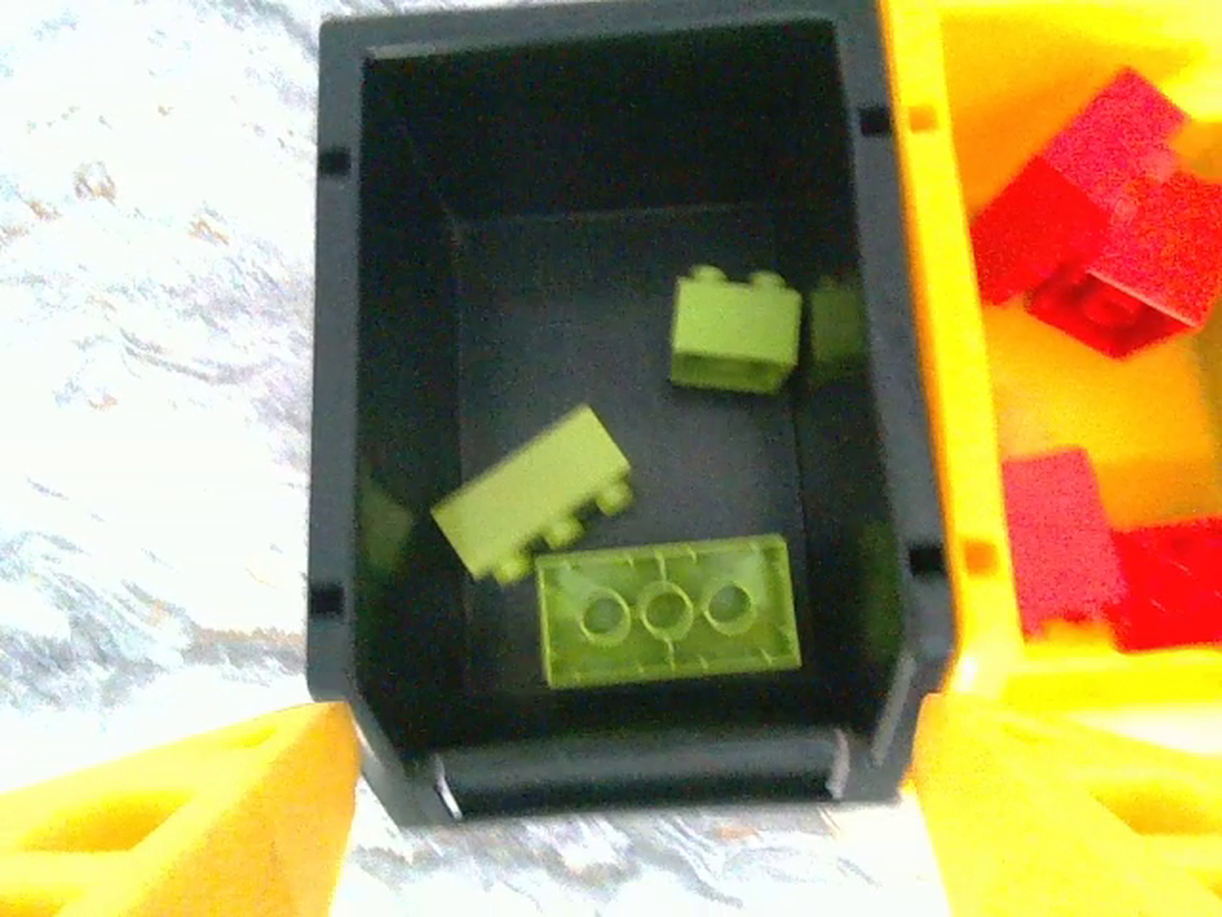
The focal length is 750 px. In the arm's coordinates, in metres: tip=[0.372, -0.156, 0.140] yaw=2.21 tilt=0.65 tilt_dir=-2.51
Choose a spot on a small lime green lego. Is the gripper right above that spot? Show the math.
Small lime green lego: at (524, 501)
Where the gripper would land: (629, 679)
Error right in the picture ≈ -0.026 m
Error up in the picture ≈ 0.043 m
Picture right, in the arm's axes = (cos(yaw), sin(yaw)) = (cos(2.21), sin(2.21)) = (-0.597, 0.803)
Picture up, in the arm's axes = (-sin(yaw), cos(yaw)) = (-0.803, -0.597)
Move = error right × picture right + error up × picture up = -0.026 × (-0.597, 0.803) + 0.043 × (-0.803, -0.597) = (-0.019, -0.047) m
New position = tip + move = (0.372, -0.156) + (-0.019, -0.047) = (0.353, -0.203) m
Length of the move = √((-0.019)² + (-0.047)²) = 0.051 m
Lined up (within 0.02 m)? 0.051 ≥ 0.02, so no
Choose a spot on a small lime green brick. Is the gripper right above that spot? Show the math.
Small lime green brick: at (736, 333)
Where the gripper would land: (629, 679)
Error right in the picture ≈ 0.027 m
Error up in the picture ≈ 0.086 m
Picture right, in the arm's axes = (cos(yaw), sin(yaw)) = (cos(2.21), sin(2.21)) = (-0.597, 0.803)
Picture up, in the arm's axes = (-sin(yaw), cos(yaw)) = (-0.803, -0.597)
Move = error right × picture right + error up × picture up = 0.027 × (-0.597, 0.803) + 0.086 × (-0.803, -0.597) = (-0.085, -0.030) m
New position = tip + move = (0.372, -0.156) + (-0.085, -0.030) = (0.287, -0.186) m
Length of the move = √((-0.085)² + (-0.030)²) = 0.090 m
Lined up (within 0.02 m)? 0.090 ≥ 0.02, so no
